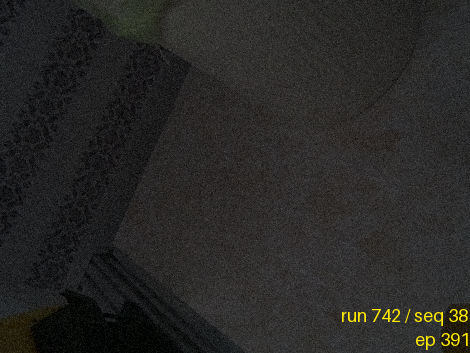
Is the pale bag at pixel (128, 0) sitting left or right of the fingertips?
left

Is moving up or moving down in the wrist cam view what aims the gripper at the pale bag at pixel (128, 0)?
up

